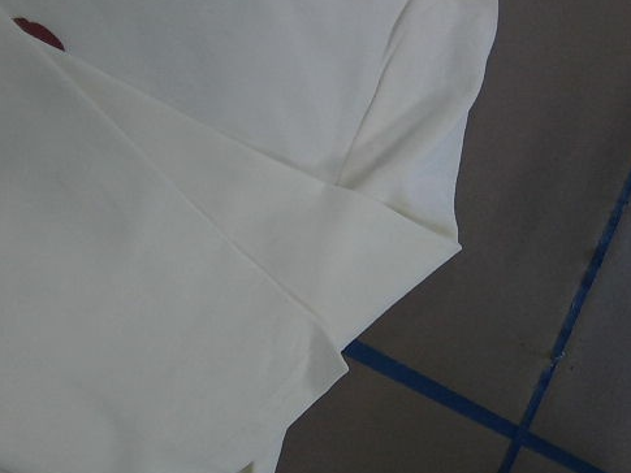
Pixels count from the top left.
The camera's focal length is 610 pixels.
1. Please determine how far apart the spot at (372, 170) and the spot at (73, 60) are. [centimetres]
~16.1 cm
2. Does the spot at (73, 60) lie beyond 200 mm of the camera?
Yes
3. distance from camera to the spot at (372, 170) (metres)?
~0.342 m
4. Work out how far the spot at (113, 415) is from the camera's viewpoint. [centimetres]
~27.5 cm
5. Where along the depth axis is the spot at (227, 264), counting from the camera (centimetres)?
~29.8 cm
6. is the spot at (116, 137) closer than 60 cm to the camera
Yes
